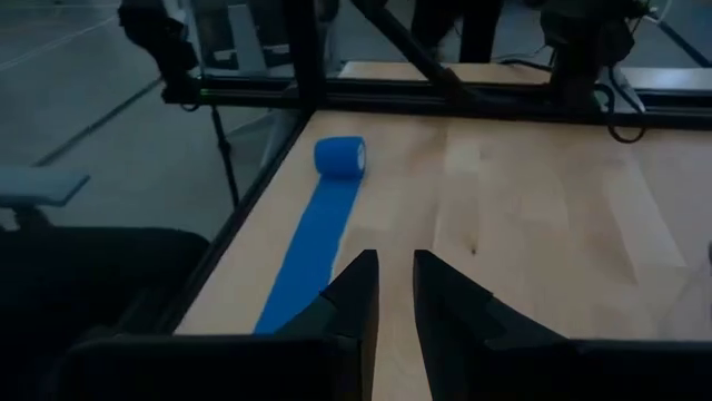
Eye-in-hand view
The small compact roll @ [339, 157] has a depth from the camera of 16 inches.
The physical width of the small compact roll @ [339, 157] comes out to 2 inches.
